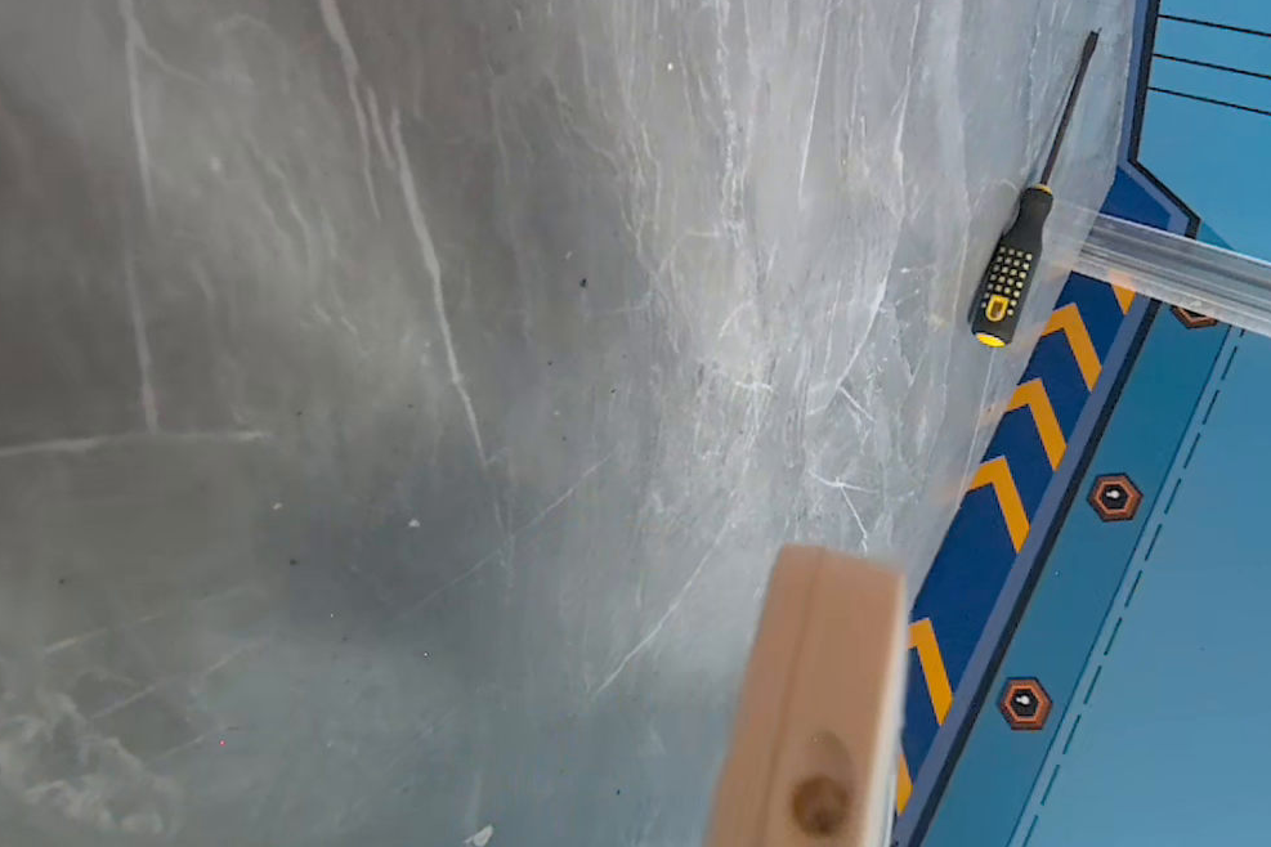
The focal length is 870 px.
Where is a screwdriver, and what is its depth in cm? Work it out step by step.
Location: (1020, 243)
Edges: (986, 342), (1089, 32)
Apparent size = √((1089 - 986)² + (342 - 32)²) = 327 px
Real size ≈ 19.5 cm
Depth = focal length · real size / apparent size = 870 · 19.5 / 327 = 51.9 cm
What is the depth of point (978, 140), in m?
0.438
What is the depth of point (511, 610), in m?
0.249
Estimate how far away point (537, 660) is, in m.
0.269
